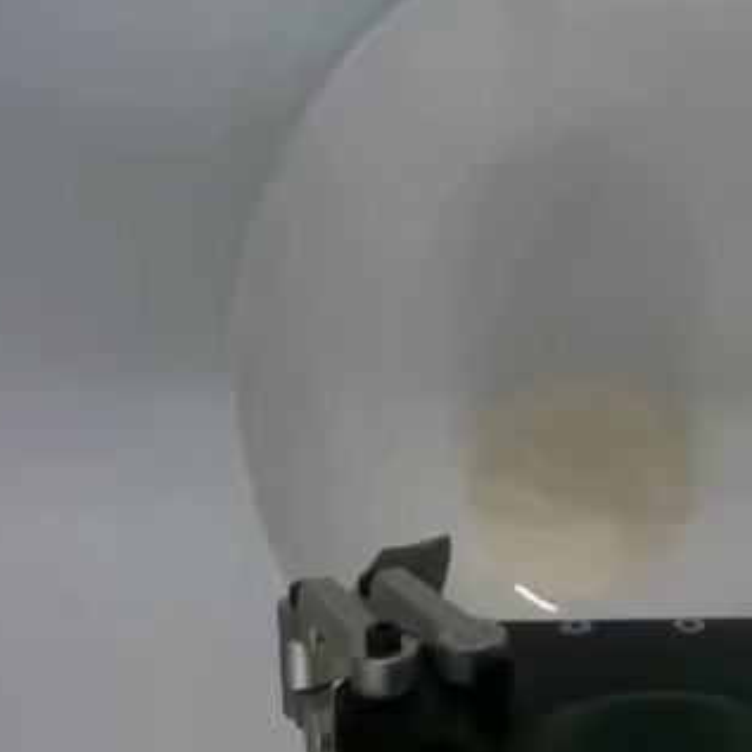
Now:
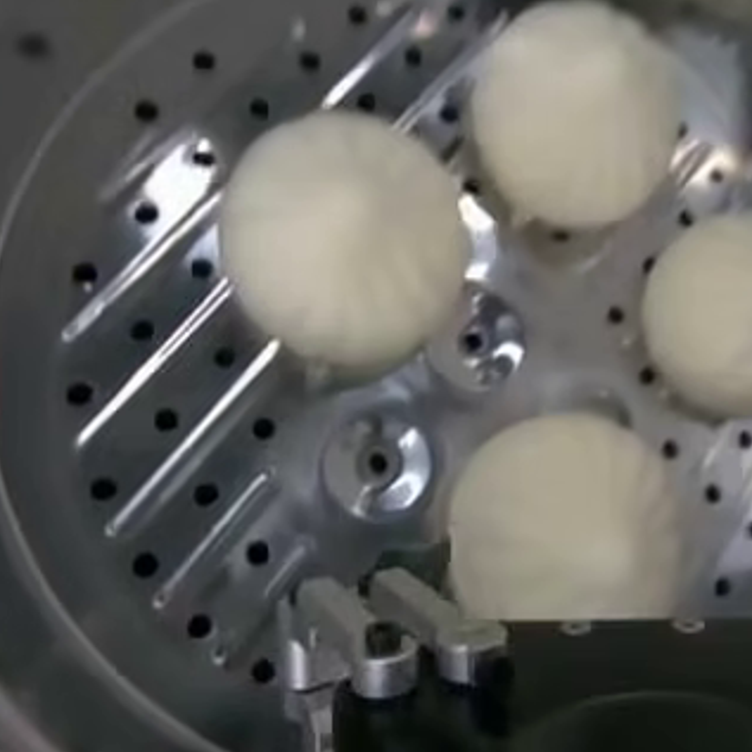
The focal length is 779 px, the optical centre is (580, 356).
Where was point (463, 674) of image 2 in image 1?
moved
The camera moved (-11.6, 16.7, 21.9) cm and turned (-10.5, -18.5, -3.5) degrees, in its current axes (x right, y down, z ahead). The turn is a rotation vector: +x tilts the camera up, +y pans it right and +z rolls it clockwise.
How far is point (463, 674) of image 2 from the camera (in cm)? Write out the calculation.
Same point in image 1: it moved, so can't triangulate
Estimated depth ≈ 13.9 cm
